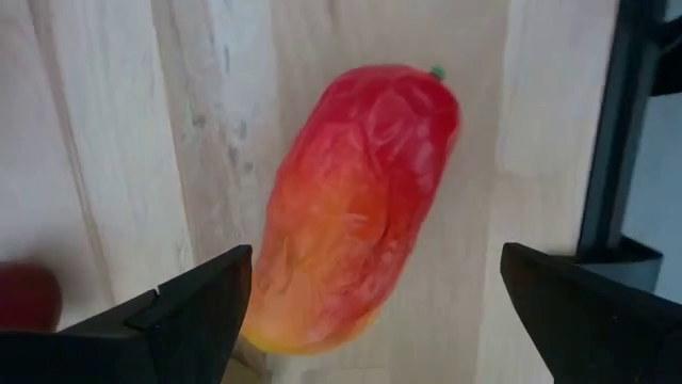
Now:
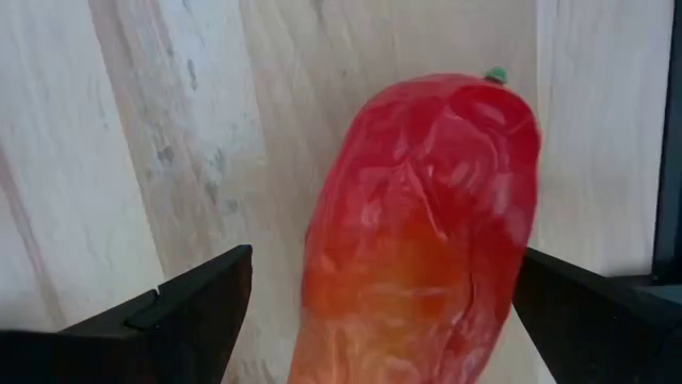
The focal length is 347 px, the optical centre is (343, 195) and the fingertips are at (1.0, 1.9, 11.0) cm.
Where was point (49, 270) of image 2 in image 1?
[95, 211]
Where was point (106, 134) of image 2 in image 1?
[152, 101]
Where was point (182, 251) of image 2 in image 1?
[204, 200]
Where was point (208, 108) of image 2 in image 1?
[237, 87]
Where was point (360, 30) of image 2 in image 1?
[365, 29]
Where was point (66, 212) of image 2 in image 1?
[113, 163]
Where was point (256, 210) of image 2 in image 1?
[267, 173]
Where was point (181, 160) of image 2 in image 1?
[211, 126]
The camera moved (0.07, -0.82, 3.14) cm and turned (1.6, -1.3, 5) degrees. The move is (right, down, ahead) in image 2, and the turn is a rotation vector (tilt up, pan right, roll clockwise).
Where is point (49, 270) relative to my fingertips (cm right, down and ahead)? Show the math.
Match in image 1: (95, 211)
Lens distortion: small
Corrected for the turn = (95, 211) rotated by (-1.6, 1.3, -5) degrees = (109, 241)
Shift in x = 109 - 49 = 60 px
Pixels from centre = 109 - 343 = -234 px
Depth = (focal length · move right - pixels from centre · move ahead) / shift = (347 · 0.07 - (-234) · 3.14) / 60 = (24.29 - (-734.76)) / 60 = 759.05 / 60 = 12.7 cm
Right of the camera ≈ -10.9 cm
Down from the camera ≈ 2.8 cm
Offset = (right, down, depth) - fingertips = (-10.9, 2.8, 12.7) - (1.0, 1.9, 11.0) = (-11.9, 0.9, 1.7) cm
Between the fingers? no
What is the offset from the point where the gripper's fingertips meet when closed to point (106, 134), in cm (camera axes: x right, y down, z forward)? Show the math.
Match in image 1: (152, 101)
Lens distortion: small
Corrected for the turn = (152, 101) rotated by (-1.6, 1.3, -5) degrees = (156, 129)
Shift in x = 156 - 106 = 50 px
Pixels from centre = 156 - 343 = -187 px
Depth = (focal length · move right - pixels from centre · move ahead) / shift = (347 · 0.07 - (-187) · 3.14) / 50 = (24.29 - (-587.18)) / 50 = 611.47 / 50 = 12.2 cm
Right of the camera ≈ -8.5 cm
Down from the camera ≈ -2.2 cm
Offset = (right, down, depth) - fingertips = (-8.5, -2.2, 12.2) - (1.0, 1.9, 11.0) = (-9.5, -4.1, 1.2) cm
Between the fingers? no
